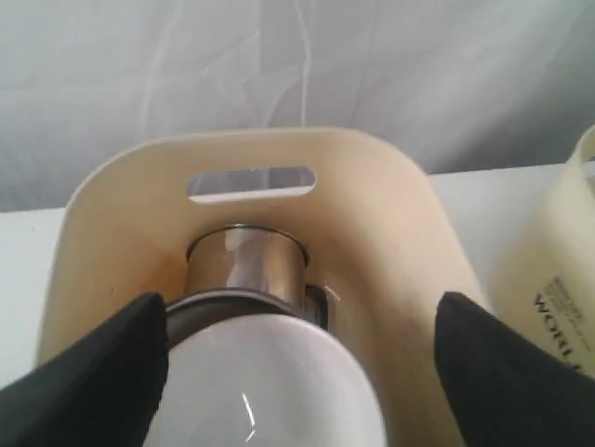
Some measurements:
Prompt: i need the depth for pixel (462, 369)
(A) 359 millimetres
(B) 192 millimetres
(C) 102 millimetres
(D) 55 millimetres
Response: (C)

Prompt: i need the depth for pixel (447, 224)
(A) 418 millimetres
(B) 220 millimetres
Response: (B)

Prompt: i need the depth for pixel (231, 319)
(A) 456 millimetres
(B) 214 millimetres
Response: (B)

